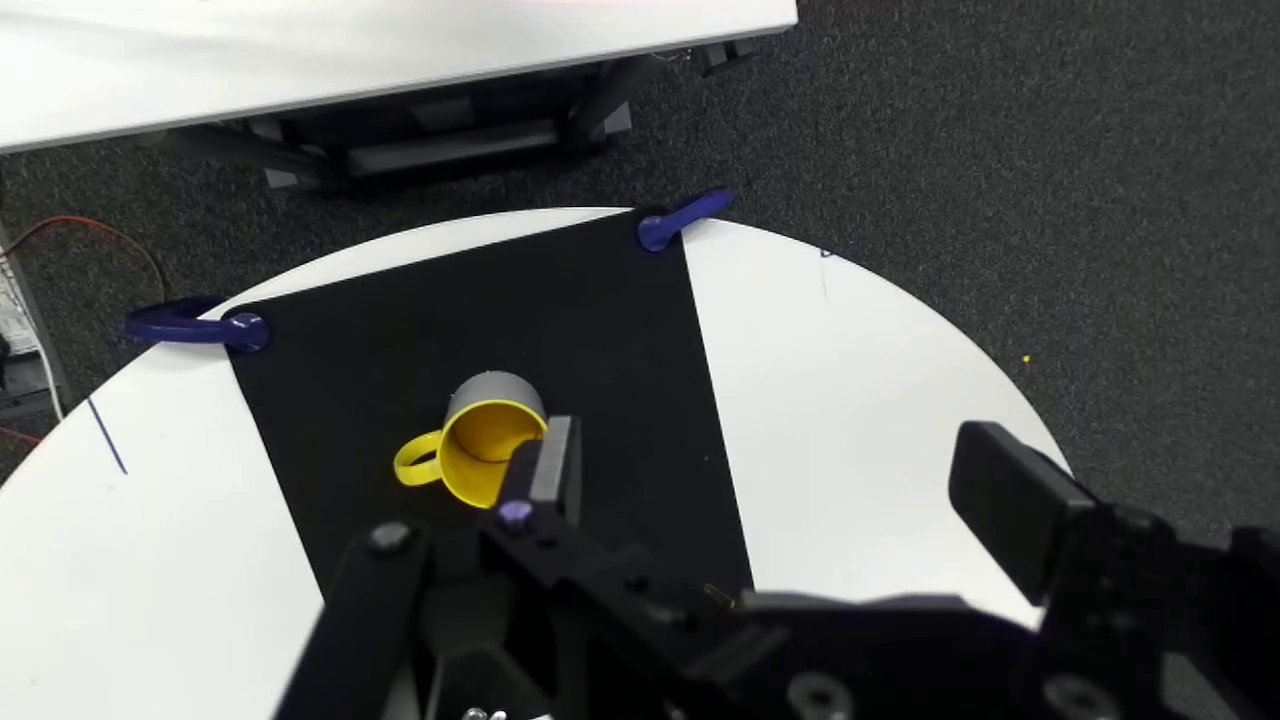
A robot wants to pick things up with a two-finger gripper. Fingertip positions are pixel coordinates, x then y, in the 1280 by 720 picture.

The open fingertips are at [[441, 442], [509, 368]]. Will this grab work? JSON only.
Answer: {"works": false, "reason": "blocked"}

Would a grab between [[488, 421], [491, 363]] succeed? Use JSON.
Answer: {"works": true}

